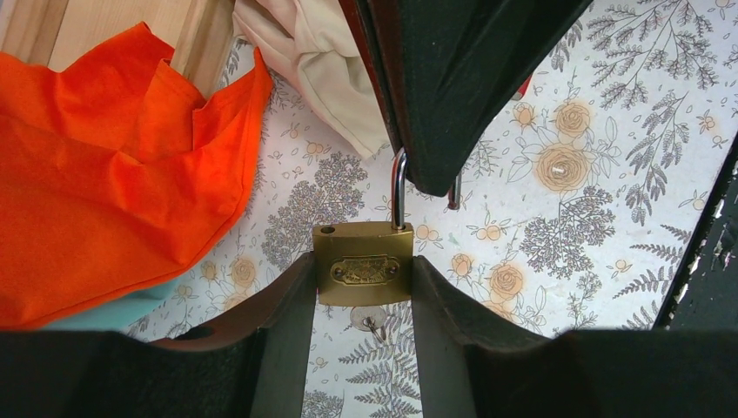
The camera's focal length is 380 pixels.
How far are the brass padlock near (363, 274) and the surface at (207, 95) from each other?
a: 32 cm
b: 58 cm
=> a: 32 cm
Is the camera more than 6 cm away from the brass padlock near (363, 274)?
a: Yes
b: No
=> a: Yes
The silver key near (370, 320) — depth?
a: 62 cm
b: 34 cm
=> b: 34 cm
What is the direct line distance between the surface at (316, 104) and the silver key near (370, 320)?
a: 19 cm
b: 9 cm
=> a: 19 cm
please estimate depth for the surface at (607, 115)
a: 31 cm
b: 17 cm
=> a: 31 cm
